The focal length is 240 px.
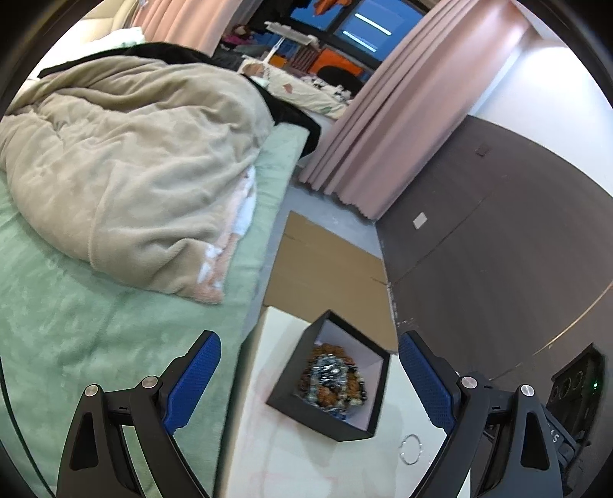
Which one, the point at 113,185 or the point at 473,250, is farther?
the point at 473,250

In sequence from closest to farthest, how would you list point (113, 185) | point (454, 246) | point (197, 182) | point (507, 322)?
point (113, 185), point (197, 182), point (507, 322), point (454, 246)

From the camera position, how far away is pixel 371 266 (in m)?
1.40

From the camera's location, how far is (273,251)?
1054mm

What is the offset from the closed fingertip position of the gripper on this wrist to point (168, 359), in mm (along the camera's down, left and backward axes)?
(59, 140, -62)

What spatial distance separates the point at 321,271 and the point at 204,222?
2.888ft

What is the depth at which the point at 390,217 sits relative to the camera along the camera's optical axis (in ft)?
5.46

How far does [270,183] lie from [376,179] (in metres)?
1.21

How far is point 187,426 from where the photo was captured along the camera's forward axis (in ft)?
0.53

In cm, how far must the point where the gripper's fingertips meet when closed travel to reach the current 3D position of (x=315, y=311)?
84.3

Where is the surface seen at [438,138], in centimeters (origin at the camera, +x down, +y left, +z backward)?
(-84.5, -86.1, -121.5)

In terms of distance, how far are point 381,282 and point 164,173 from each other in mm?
1277

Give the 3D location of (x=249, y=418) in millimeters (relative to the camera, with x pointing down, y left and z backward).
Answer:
(152, 58, -195)

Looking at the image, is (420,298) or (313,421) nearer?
(313,421)

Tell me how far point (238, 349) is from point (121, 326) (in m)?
0.14

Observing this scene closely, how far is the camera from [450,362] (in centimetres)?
75.0

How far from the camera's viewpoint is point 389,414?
278 mm

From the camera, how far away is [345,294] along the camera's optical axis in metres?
1.12

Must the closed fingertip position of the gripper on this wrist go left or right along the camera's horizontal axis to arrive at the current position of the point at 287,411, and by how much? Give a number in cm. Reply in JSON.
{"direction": "left", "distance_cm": 2.0}

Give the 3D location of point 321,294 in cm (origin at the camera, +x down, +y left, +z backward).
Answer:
(12.4, -5.9, -103.7)

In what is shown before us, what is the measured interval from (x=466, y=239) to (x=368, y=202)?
2.758 ft

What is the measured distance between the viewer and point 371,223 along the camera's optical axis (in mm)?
1832

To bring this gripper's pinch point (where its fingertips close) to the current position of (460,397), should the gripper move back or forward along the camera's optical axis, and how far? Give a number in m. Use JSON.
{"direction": "back", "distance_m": 0.071}

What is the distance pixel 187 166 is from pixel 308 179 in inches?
53.19

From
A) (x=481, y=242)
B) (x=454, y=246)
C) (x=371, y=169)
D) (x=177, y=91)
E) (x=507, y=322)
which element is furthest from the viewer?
(x=371, y=169)

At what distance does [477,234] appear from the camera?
2.877ft

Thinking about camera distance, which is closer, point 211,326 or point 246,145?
point 211,326
